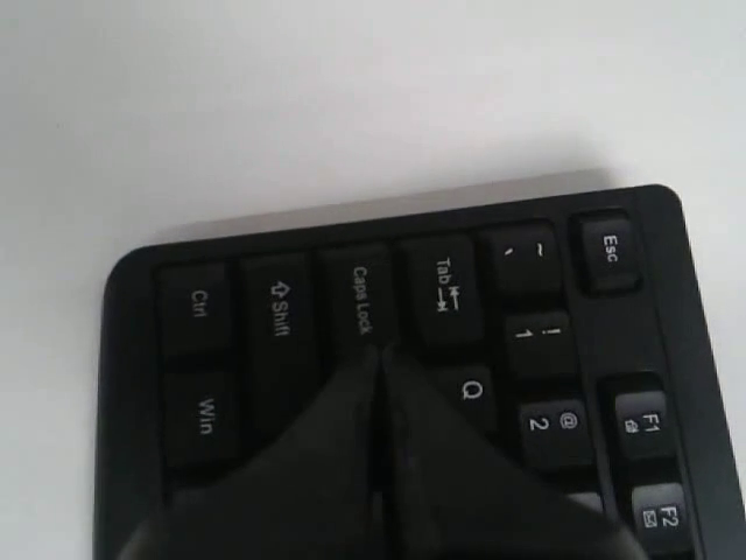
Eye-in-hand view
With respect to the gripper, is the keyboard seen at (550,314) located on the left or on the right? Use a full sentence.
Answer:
Relative to the end effector, the keyboard seen at (550,314) falls on the right.
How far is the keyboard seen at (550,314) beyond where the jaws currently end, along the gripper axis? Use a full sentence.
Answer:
Counting only the direction the gripper points, the keyboard seen at (550,314) is ahead of the jaw tips by 0.015 m.
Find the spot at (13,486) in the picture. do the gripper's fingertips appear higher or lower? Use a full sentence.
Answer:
The gripper's fingertips are higher in the picture.
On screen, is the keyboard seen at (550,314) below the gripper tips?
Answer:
No.
